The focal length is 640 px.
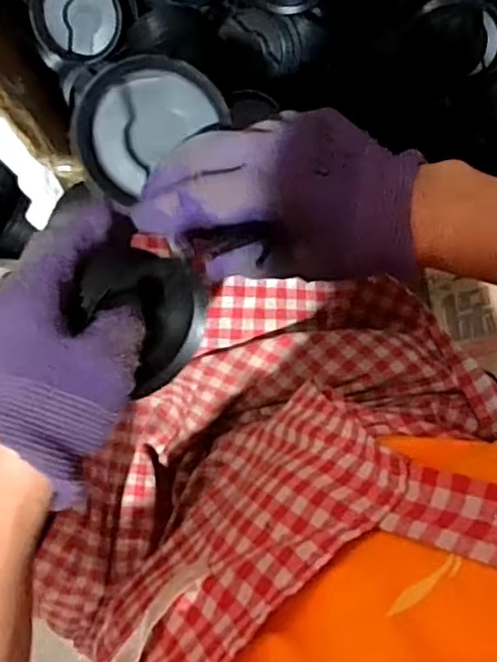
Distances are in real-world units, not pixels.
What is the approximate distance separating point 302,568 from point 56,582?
262 mm

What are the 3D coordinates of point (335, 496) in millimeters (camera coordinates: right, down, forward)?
(38, 71, 280)

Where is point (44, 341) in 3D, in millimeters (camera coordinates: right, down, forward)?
(-84, 4, 276)

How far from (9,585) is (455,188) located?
0.863ft

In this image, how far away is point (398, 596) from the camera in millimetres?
219

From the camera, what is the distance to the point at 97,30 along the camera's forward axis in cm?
57.0

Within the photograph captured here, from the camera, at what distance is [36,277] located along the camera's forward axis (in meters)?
0.285

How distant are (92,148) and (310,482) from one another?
0.648ft

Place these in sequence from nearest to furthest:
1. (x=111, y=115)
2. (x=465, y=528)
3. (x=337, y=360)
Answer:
(x=465, y=528), (x=111, y=115), (x=337, y=360)

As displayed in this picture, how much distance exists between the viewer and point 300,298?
0.450 meters

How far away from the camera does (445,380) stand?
426mm

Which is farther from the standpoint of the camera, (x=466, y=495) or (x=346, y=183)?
(x=346, y=183)

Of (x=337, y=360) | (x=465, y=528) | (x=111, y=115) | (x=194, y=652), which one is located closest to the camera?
(x=465, y=528)

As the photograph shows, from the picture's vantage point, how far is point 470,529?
219 millimetres

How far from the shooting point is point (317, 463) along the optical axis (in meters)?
0.309

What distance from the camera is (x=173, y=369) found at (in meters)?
0.350

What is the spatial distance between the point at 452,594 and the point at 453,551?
0.63 inches

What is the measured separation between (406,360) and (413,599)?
0.223m

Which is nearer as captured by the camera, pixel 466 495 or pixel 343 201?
pixel 466 495

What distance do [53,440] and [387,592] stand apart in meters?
0.145

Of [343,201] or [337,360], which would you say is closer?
[343,201]

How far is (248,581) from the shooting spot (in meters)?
0.278

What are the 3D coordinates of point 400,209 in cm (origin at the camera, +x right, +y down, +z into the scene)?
(7.0, -5.6, 28.9)
